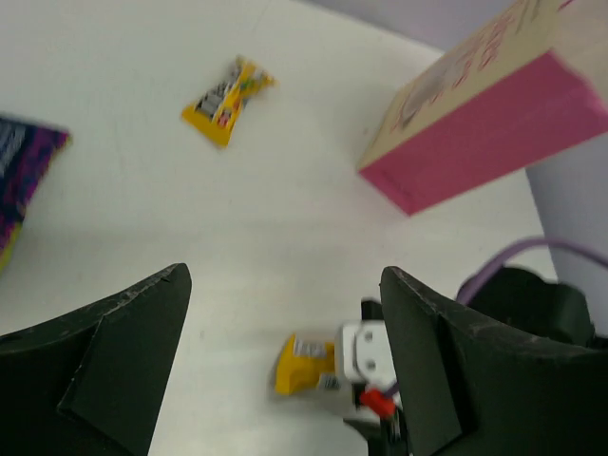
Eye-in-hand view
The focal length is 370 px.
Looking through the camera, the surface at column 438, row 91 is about 46.0 cm away.
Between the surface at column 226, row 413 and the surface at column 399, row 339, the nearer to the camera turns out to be the surface at column 399, row 339.
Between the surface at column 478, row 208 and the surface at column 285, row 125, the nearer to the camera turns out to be the surface at column 285, row 125.
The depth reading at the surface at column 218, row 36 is 49.8 cm.
